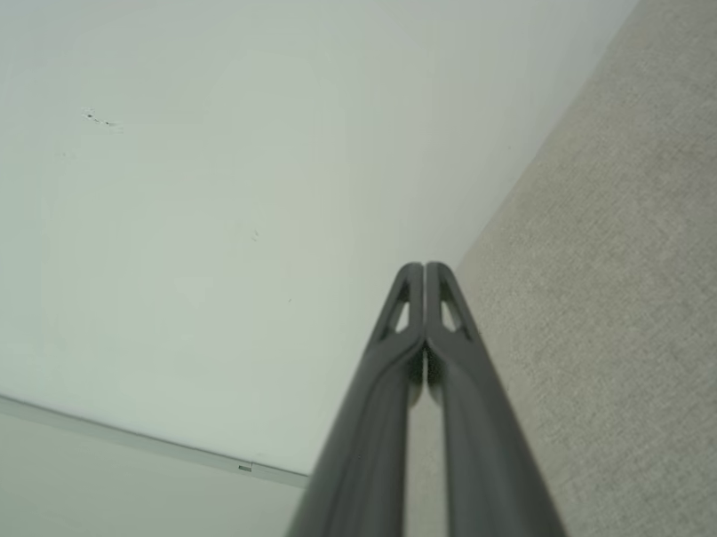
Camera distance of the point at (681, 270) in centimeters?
Estimated at 17.9 centimetres.
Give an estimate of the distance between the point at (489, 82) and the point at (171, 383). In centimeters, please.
It comes to 81.3 centimetres.
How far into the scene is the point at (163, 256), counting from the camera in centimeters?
The point at (163, 256) sits about 71.3 centimetres away.
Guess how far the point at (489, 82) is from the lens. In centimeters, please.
Roughly 54.4 centimetres.
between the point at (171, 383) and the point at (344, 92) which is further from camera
It's the point at (171, 383).
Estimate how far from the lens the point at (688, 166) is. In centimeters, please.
That's 19.6 centimetres.
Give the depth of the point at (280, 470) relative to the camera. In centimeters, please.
Estimated at 108.9 centimetres.
